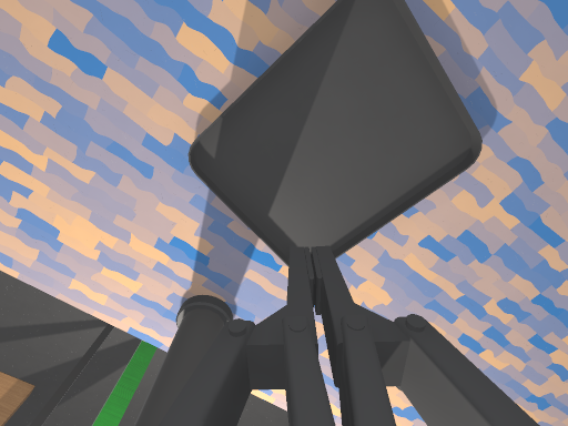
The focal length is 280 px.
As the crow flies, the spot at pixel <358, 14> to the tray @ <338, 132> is 0.124 m.
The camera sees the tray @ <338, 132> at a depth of 0.352 m.
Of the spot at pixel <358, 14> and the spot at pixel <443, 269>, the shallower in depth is the spot at pixel <358, 14>.
